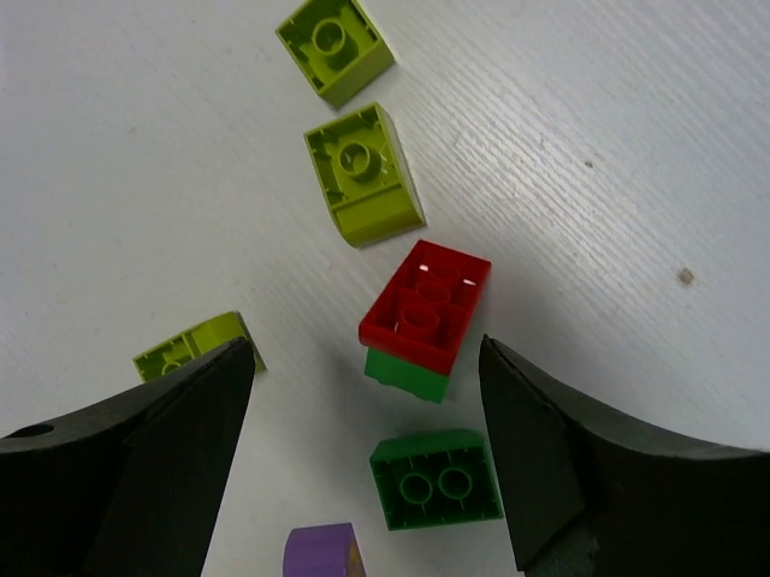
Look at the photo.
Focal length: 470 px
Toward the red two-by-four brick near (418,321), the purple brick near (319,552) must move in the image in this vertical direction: up.
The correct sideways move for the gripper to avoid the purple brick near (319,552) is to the right.
